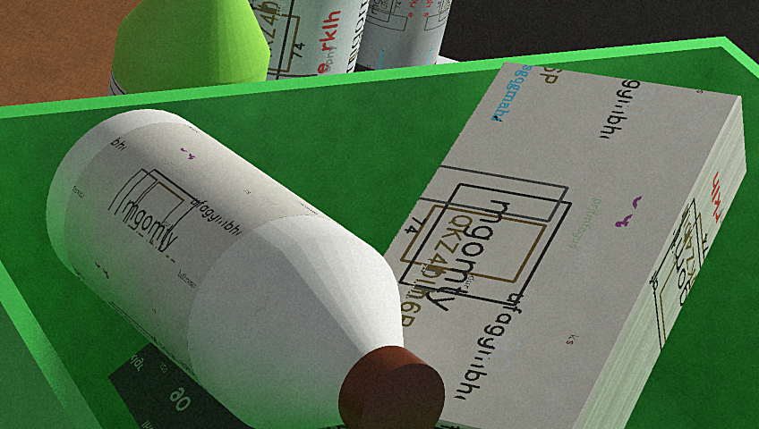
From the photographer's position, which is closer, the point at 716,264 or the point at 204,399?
the point at 204,399

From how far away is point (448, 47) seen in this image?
146.3 centimetres

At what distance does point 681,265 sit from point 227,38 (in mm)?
249

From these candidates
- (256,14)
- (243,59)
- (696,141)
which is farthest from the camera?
(256,14)

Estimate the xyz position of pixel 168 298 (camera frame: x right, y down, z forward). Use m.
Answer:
(-0.068, 0.027, 0.662)

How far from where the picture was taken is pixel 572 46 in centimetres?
143.9

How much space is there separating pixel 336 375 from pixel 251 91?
20.1 centimetres

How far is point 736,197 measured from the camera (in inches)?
36.03

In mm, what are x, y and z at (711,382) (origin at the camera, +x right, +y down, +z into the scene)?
(152, 77, 946)

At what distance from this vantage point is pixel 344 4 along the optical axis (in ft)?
3.309

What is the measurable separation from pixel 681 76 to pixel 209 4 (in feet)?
0.686

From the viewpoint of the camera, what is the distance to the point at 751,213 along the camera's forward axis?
2.978 feet

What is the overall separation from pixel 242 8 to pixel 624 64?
0.547 ft

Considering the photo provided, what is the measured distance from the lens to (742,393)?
3.043ft

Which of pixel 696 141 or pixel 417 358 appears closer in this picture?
pixel 417 358

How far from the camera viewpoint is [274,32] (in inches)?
39.54

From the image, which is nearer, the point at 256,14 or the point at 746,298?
the point at 746,298

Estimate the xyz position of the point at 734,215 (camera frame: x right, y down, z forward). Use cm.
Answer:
(15.7, 0.1, 91.8)

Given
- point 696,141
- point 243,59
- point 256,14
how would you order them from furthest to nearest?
point 256,14, point 243,59, point 696,141

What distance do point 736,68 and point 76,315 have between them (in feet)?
1.009

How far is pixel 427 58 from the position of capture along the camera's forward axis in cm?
110.9

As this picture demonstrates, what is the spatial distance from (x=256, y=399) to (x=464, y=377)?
0.080m

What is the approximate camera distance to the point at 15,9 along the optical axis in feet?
7.984
